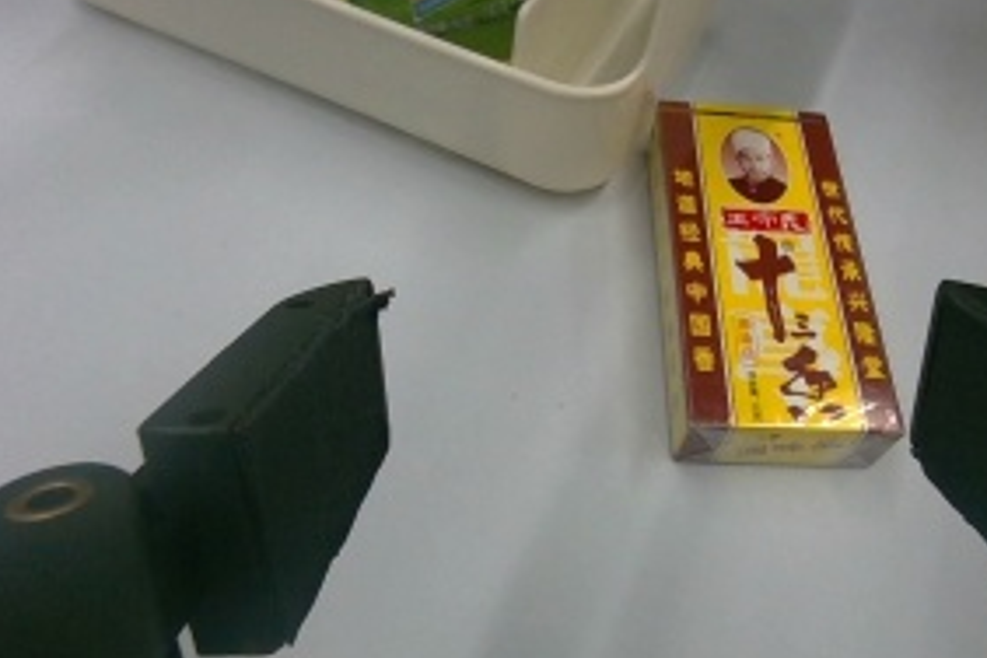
I need the width of the box at <782, 397>.
=> 61 millimetres
I'd like the distance from the camera to the box at <782, 397>.
=> 200 millimetres
